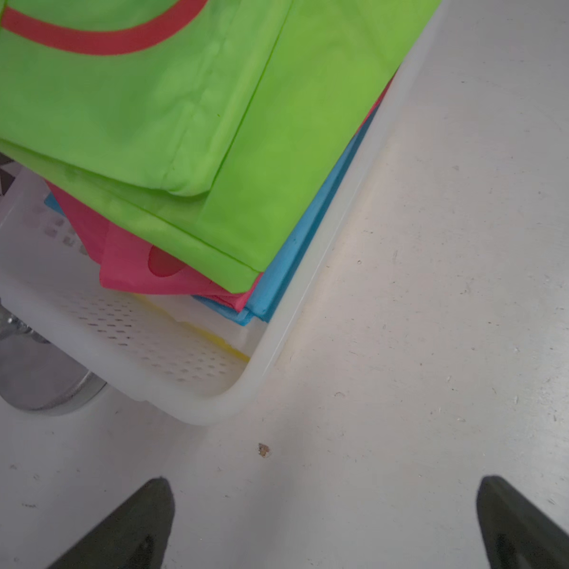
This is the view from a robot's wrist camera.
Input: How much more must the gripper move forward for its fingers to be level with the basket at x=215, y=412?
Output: about 6.8 cm
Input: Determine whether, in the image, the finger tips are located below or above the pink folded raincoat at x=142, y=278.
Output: below
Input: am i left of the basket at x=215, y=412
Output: no
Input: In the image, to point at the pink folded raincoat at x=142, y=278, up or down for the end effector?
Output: up
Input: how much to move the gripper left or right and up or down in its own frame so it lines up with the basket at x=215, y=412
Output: left: 4.4 cm, down: 4.9 cm
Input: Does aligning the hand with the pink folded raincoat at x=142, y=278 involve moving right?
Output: no
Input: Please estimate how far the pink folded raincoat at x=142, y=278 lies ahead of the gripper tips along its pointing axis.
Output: about 10.6 cm
